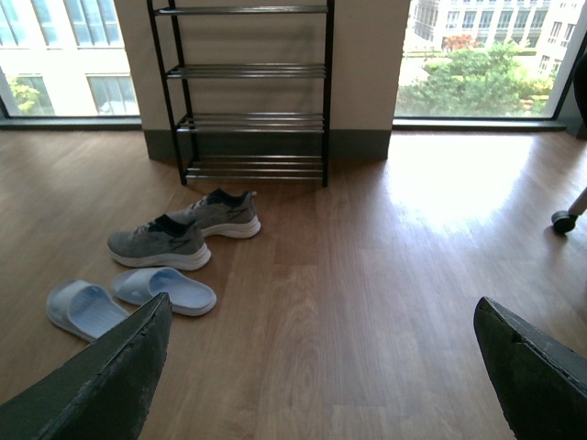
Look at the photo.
pixel (169,167) observed depth: 135 cm.
measured distance pixel (103,272) to pixel (532,167): 149 cm.
nearer item, pixel (103,272) vs pixel (532,167): Pixel (103,272).
real distance pixel (407,162) to pixel (169,167): 90 cm.
pixel (289,157) depth: 134 cm.
pixel (524,54) observed depth: 165 cm.
